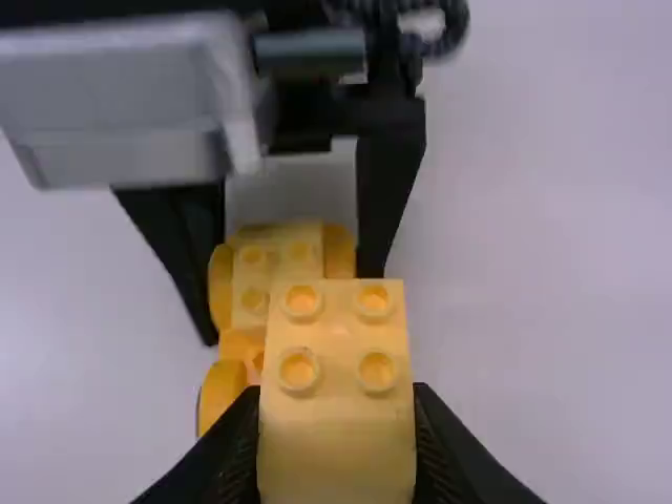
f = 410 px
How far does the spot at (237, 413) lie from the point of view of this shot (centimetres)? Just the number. 7.7
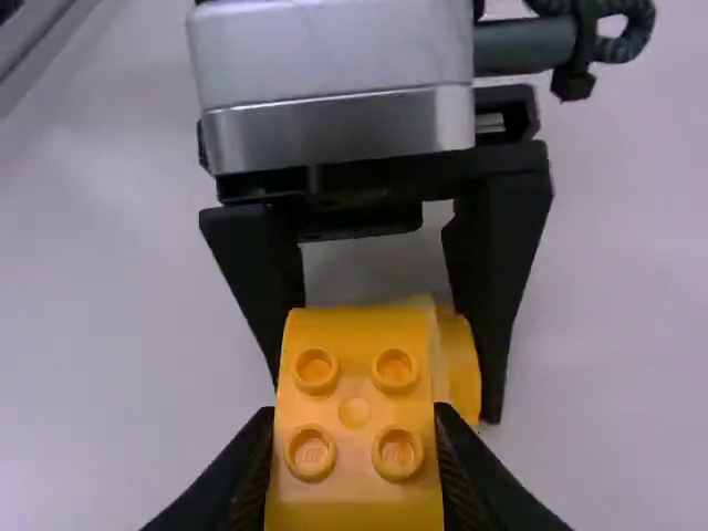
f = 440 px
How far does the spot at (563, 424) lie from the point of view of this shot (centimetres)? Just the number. 15.0
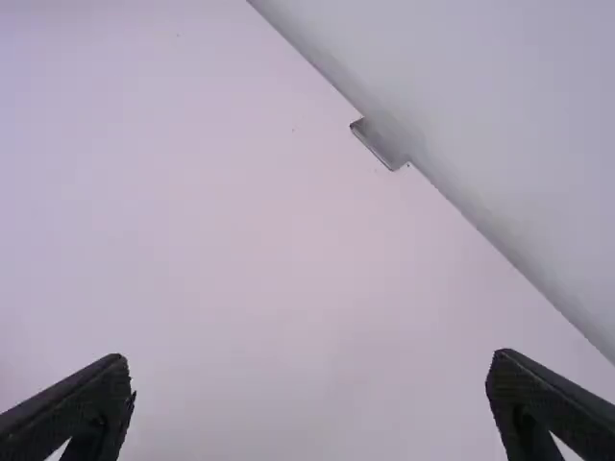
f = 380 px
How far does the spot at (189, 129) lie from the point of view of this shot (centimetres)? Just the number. 30.7
